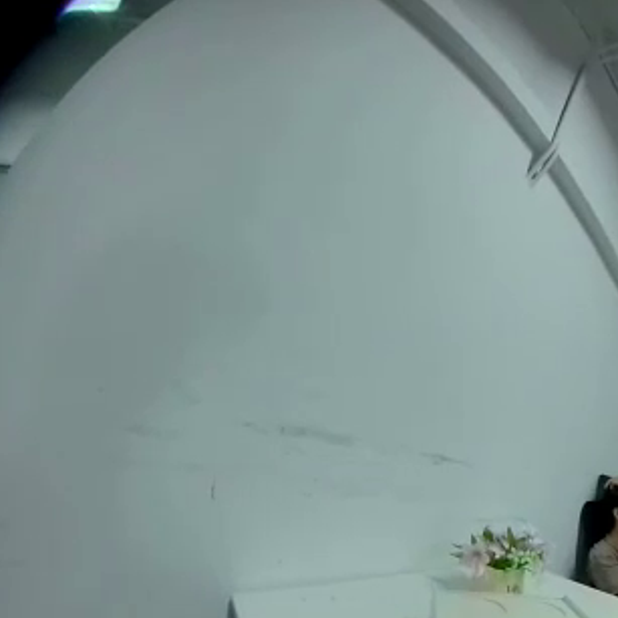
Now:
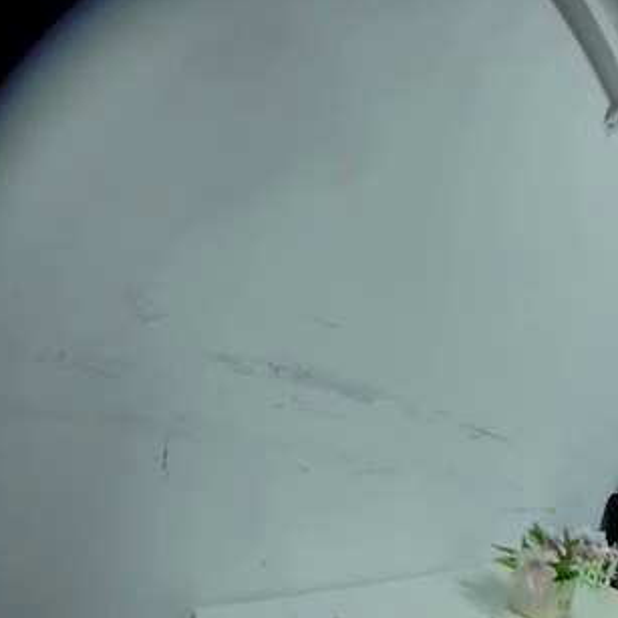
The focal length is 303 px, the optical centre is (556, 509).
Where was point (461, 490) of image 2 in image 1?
[430, 504]
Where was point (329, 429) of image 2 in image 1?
[323, 467]
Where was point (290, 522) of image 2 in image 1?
[300, 532]
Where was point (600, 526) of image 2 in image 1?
[574, 531]
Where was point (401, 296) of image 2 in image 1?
[365, 367]
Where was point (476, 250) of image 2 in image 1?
[419, 320]
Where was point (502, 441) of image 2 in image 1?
[461, 464]
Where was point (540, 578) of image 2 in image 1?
[479, 565]
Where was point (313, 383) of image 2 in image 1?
[309, 436]
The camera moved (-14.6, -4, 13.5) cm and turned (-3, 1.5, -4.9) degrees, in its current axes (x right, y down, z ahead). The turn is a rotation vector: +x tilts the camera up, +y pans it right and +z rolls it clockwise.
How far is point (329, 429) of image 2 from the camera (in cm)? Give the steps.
Same point in image 1: (323, 467)
Lens distortion: too large to triangulate
Depth by eye ≈ 33.4 cm
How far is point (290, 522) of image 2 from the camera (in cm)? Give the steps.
Same point in image 1: (300, 532)
Lens distortion: too large to triangulate
Depth by eye ≈ 32.0 cm
